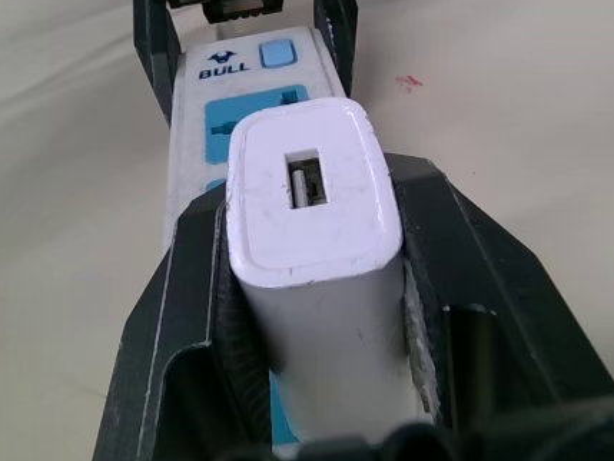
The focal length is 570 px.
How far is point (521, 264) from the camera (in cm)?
6.5
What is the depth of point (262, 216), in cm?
7.4
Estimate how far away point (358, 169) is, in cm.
7.8
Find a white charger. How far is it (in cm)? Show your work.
Location: (315, 231)
Endpoints: (242, 283), (402, 262)
Span in the image = √((402 − 242)² + (283 − 262)²) = 161 px
Physical span ≈ 2.0 cm
Distance = focal length × physical span / span in the image = 570 × 2.0 / 161 = 7.1 cm
